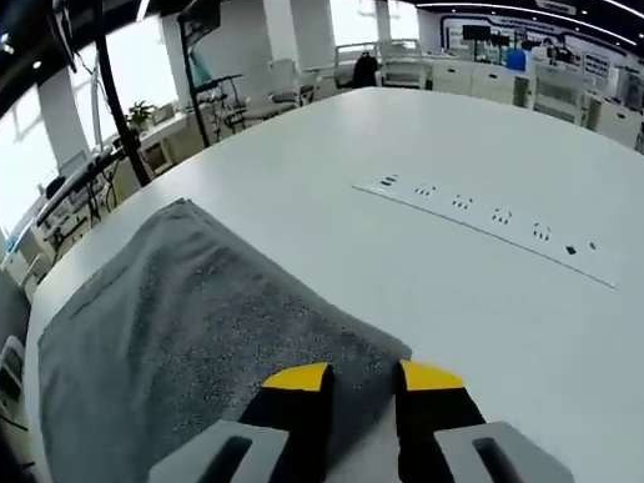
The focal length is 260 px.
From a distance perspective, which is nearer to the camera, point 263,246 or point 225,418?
point 225,418

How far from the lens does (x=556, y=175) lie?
240mm

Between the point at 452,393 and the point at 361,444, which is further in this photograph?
the point at 361,444

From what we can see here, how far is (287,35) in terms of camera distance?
10.396ft

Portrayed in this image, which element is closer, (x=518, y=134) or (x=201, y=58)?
(x=518, y=134)

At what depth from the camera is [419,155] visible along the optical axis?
1.065ft

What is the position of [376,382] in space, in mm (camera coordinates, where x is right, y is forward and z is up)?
(25, 116, -70)

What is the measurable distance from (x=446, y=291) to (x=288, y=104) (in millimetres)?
3122

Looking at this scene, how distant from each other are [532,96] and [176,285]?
2.52 metres

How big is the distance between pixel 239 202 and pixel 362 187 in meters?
0.15

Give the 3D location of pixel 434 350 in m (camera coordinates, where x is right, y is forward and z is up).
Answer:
(0.063, 0.133, -0.063)

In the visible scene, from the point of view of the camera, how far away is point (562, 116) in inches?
49.76

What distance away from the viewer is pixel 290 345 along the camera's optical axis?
0.497ft

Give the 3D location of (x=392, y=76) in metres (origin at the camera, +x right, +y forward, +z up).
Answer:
(0.655, 2.223, 1.668)

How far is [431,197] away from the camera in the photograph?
0.802 ft

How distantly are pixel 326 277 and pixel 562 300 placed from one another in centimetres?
17.9

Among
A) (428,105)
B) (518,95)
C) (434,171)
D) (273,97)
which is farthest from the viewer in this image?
(273,97)

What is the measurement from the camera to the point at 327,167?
0.34 m

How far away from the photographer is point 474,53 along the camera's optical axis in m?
3.59

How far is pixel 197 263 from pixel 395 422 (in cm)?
20.9

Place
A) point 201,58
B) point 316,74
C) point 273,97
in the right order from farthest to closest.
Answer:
point 316,74 > point 273,97 > point 201,58

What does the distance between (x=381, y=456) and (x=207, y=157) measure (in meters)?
0.57

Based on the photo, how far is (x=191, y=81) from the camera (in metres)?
1.34
